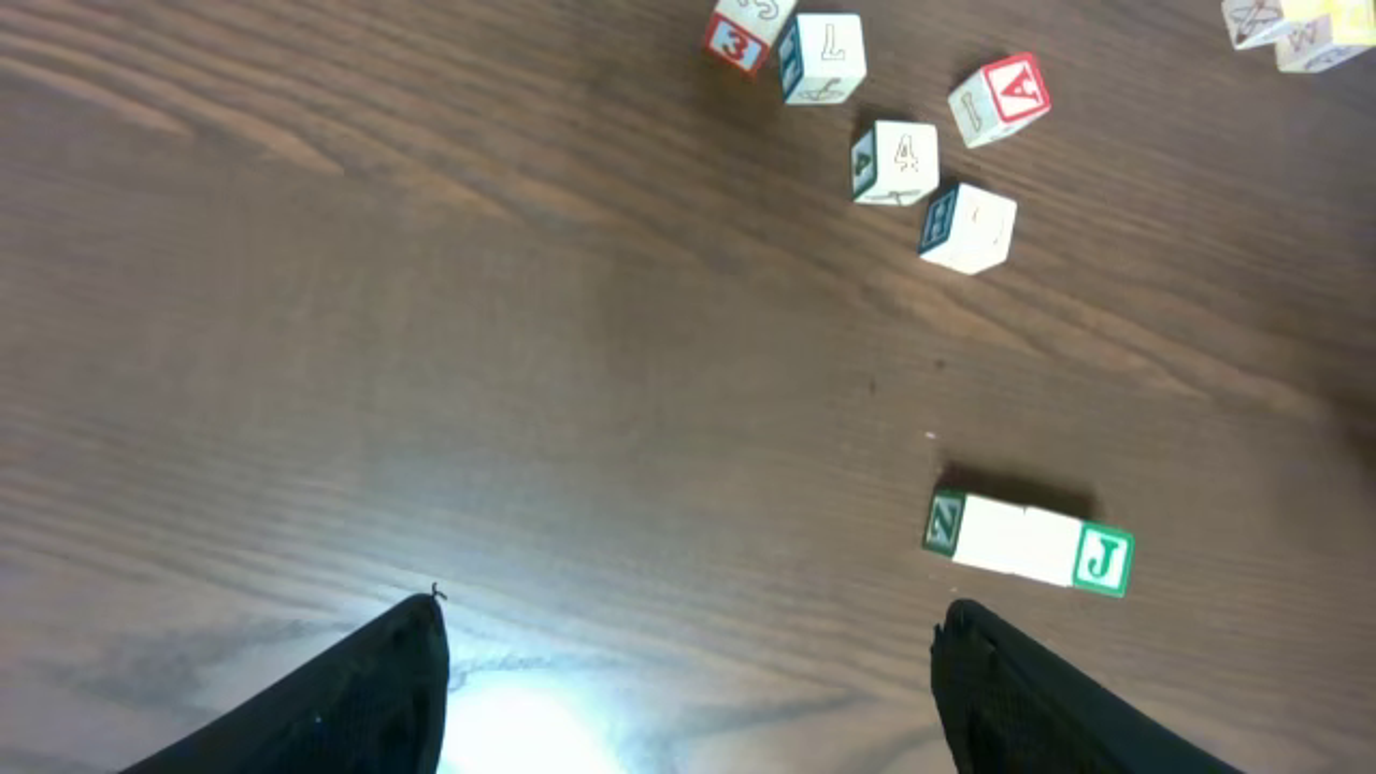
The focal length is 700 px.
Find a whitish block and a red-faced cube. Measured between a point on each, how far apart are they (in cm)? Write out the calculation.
Whitish block: pixel (824, 39), depth ≈ 31.1 cm
Red-faced cube: pixel (1000, 99), depth ≈ 32.6 cm
Offset across the image ≈ 8.8 cm
Depth offset = 32.6 − 31.1 = 1.5 cm
Straight-line distance = √(offset across the image² + depth offset²) = √(8.8² + 1.5²) = 8.9 cm
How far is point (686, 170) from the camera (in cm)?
32.9
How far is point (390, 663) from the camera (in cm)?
8.0
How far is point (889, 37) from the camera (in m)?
0.352
